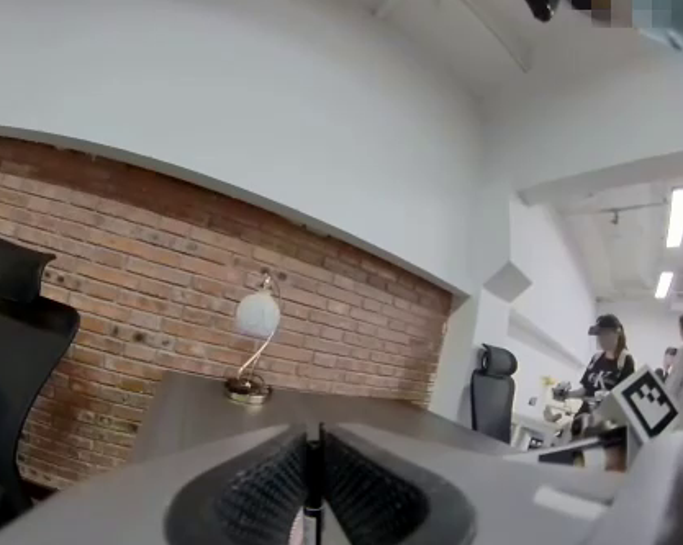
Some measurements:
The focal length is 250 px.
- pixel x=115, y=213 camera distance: 24.3 in
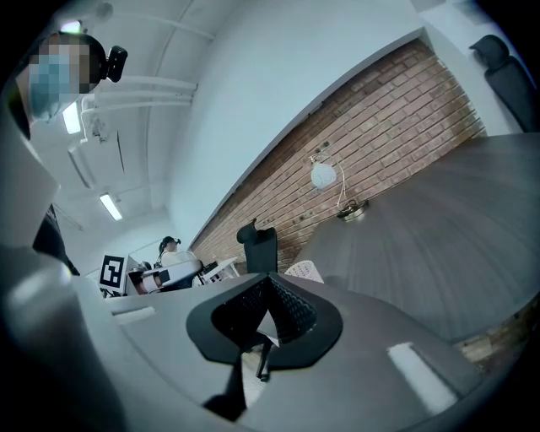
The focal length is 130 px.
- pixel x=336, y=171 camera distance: 27.7 in
